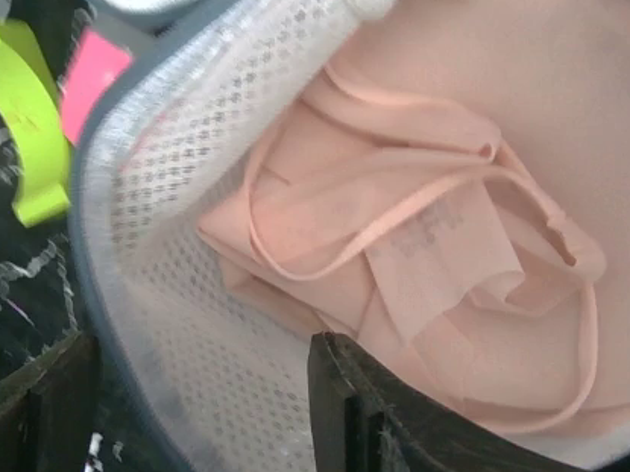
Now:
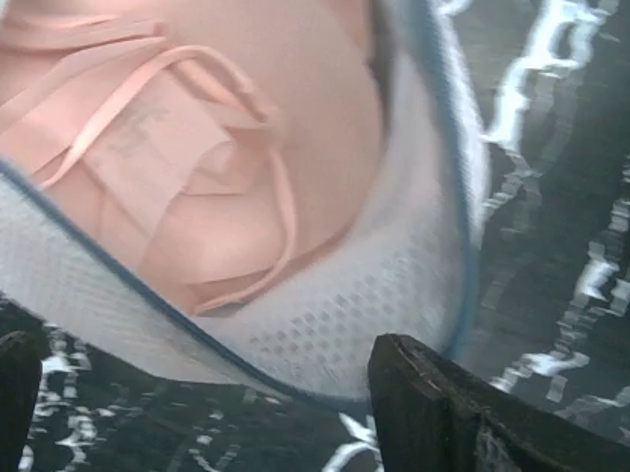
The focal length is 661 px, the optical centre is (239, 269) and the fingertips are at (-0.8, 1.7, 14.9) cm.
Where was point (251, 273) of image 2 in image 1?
[525, 408]
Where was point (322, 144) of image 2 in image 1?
out of view
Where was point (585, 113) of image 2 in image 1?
out of view
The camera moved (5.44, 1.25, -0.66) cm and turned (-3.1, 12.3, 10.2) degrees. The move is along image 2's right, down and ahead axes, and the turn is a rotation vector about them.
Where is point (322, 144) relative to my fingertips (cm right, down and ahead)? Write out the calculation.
In image 1: out of view, so can't triangulate
Estimated depth ≈ 23.8 cm
Right of the camera = (x - centre x) * depth / focal length = (322 - 239) * 23.8 / 661 = 3.0 cm
Down from the camera = (y - centre y) * depth / focal length = (144 - 269) * 23.8 / 661 = -4.5 cm
Offset = (right, down, depth) - fingertips = (3.0, -4.5, 23.8) - (-0.8, 1.7, 14.9) = (3.8, -6.2, 8.9) cm
If I closed now, would that point be between the fingertips? no
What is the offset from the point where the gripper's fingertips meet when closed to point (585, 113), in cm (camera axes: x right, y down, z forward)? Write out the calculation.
In image 1: out of view, so can't triangulate
Estimated depth ≈ 23.6 cm
Right of the camera = (x - centre x) * depth / focal length = (585 - 239) * 23.6 / 661 = 12.4 cm
Down from the camera = (y - centre y) * depth / focal length = (113 - 269) * 23.6 / 661 = -5.6 cm
Offset = (right, down, depth) - fingertips = (12.4, -5.6, 23.6) - (-0.8, 1.7, 14.9) = (13.2, -7.3, 8.7) cm
If I closed now, would that point be between the fingertips? no
